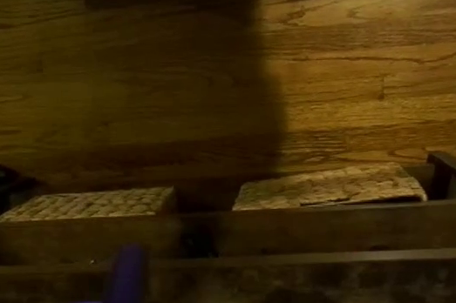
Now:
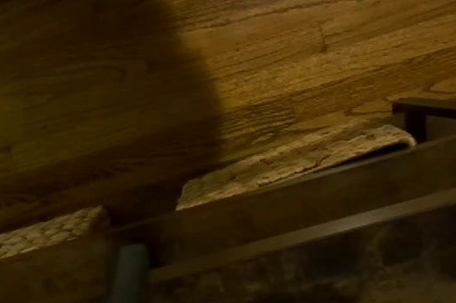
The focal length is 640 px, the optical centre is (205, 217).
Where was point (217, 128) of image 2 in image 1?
[278, 143]
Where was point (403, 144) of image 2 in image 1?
[416, 198]
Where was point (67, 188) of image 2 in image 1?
[147, 165]
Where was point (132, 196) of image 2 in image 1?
[198, 183]
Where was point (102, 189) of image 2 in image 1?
[175, 172]
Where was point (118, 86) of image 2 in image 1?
[206, 92]
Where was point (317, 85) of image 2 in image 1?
[370, 125]
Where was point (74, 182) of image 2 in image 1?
[154, 162]
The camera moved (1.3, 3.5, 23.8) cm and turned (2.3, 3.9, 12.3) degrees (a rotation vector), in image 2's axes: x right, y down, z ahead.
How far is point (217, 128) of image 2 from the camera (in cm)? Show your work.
Match in image 1: (278, 143)
Lens distortion: small
Without the rotation = (278, 143) rotated by (-2.3, -3.9, -12.3) degrees = (220, 160)
Disparity in y = 160 − 128 = 32 px
Pixels from centre = 160 − 217 = -57 px
Depth = (focal length × move down − pixels from centre × move ahead) / disparity = (640 × 3.5 − (-57) × 23.8) / 32 = (2240 − (-1356.6)) / 32 = 3596.6 / 32 = 112.4 cm
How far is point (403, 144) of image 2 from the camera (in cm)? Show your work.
Match in image 1: (416, 198)
Lens distortion: small
Without the rotation = (416, 198) rotated by (-2.3, -3.9, -12.3) degrees = (363, 185)
Disparity in y = 185 − 144 = 41 px
Pixels from centre = 185 − 217 = -32 px
Depth = (focal length × move down − pixels from centre × move ahead) / disparity = (640 × 3.5 − (-32) × 23.8) / 41 = (2240 − (-761.6)) / 41 = 3001.6 / 41 = 73.2 cm
